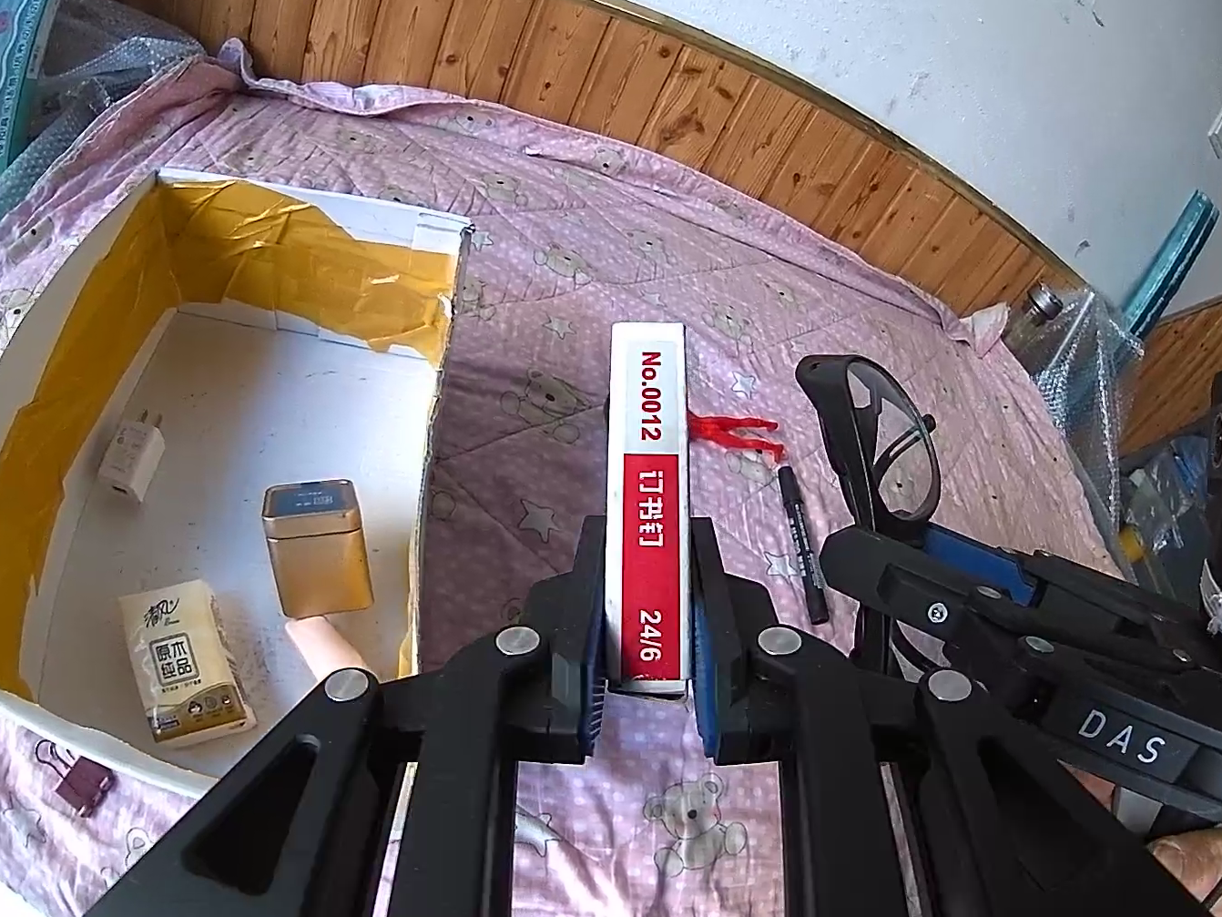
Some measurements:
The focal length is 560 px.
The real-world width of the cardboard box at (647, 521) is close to 14 mm.
